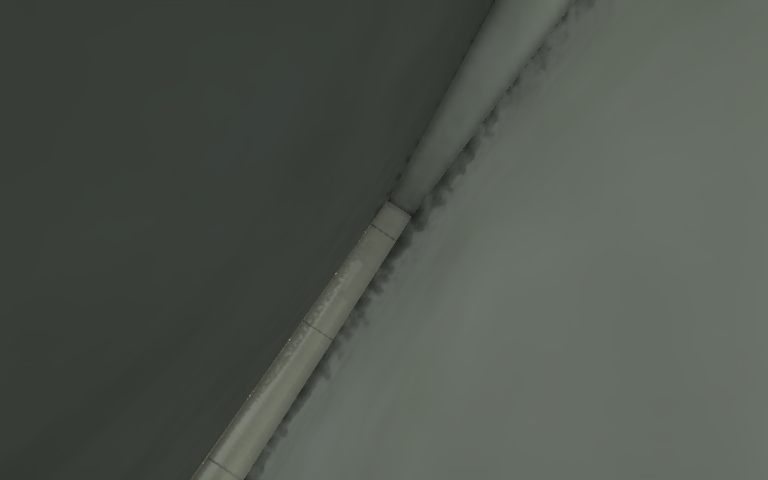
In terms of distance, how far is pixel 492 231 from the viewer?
234mm

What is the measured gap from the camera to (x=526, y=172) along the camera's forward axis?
24.6cm

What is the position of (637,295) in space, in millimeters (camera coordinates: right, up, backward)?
(66, -14, -83)

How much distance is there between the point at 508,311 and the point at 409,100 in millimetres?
507

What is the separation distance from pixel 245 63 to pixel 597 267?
0.166 m

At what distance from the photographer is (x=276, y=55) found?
0.533 feet

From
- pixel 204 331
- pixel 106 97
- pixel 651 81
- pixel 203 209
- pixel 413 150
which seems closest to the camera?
pixel 106 97

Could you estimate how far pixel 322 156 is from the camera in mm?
321

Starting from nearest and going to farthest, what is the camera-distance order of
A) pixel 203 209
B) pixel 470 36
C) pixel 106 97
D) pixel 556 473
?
pixel 556 473 < pixel 106 97 < pixel 203 209 < pixel 470 36

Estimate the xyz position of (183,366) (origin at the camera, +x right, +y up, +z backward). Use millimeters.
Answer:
(-202, -127, -323)

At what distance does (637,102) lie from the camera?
0.488 ft

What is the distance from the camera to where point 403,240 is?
1.153 m

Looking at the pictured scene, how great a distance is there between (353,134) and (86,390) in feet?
1.033

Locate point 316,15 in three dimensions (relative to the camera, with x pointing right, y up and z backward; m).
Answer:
(-0.036, 0.121, -0.173)

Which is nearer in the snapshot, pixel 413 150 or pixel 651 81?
pixel 651 81

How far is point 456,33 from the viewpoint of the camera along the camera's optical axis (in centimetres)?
58.7

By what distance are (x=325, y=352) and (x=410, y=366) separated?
1275 millimetres

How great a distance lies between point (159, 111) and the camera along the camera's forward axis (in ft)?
0.395

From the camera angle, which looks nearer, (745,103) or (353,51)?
(745,103)

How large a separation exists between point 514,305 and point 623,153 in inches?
3.04

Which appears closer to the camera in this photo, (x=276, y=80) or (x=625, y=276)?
(x=625, y=276)

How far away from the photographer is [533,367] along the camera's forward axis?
103 millimetres

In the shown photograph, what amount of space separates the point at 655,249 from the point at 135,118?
0.170 meters
